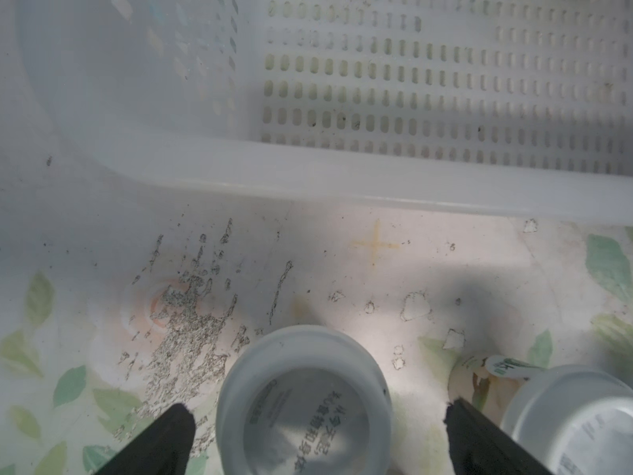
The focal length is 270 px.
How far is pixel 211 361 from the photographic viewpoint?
165 millimetres

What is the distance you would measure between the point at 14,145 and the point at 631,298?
424 mm

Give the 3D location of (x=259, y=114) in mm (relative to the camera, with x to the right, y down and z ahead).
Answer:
(-35, -71, 169)

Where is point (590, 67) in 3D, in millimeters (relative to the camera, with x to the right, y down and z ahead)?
(192, -111, 191)

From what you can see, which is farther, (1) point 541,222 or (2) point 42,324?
(1) point 541,222

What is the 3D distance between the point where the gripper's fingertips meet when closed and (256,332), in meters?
0.085

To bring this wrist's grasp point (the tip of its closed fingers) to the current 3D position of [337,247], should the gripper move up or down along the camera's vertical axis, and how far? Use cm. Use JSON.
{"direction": "up", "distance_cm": 4.9}

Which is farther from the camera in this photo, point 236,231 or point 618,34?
point 618,34

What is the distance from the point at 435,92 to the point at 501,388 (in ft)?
0.563

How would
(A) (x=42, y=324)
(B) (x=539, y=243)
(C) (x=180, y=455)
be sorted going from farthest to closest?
(B) (x=539, y=243)
(A) (x=42, y=324)
(C) (x=180, y=455)

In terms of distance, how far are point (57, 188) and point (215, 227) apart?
9.8cm

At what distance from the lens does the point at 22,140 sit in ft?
0.547

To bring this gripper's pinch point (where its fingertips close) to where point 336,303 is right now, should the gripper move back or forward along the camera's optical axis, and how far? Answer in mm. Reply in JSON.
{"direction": "forward", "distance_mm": 80}

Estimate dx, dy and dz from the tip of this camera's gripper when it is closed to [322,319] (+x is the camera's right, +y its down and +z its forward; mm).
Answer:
(3, -5, 79)

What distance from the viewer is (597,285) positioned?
0.187m

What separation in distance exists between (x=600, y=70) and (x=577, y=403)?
21.4 cm

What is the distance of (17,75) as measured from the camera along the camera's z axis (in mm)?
169

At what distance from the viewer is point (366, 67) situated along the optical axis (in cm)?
17.8

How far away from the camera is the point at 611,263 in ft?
0.619

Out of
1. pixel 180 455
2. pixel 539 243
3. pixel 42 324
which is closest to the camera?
pixel 180 455

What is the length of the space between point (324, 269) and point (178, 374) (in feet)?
0.362

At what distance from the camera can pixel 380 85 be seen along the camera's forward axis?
0.178 meters

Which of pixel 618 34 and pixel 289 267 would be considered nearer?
pixel 289 267

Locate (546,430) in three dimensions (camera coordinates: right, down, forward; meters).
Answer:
(0.096, 0.075, 0.106)

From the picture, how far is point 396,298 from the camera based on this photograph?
6.92 inches

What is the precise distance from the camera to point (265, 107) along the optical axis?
170mm

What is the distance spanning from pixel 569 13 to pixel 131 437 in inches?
15.39
